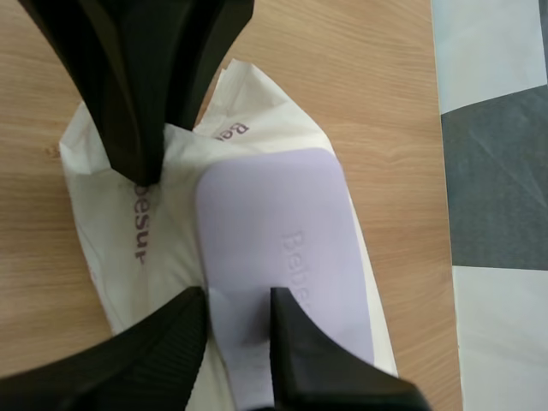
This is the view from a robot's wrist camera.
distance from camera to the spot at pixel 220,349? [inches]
5 inches
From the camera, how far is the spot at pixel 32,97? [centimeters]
15 centimeters
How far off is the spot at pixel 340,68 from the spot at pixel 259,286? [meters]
0.20 meters
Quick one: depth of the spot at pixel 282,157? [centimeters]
13 centimeters
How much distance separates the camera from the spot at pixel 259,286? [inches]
5 inches
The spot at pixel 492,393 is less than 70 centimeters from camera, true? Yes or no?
yes
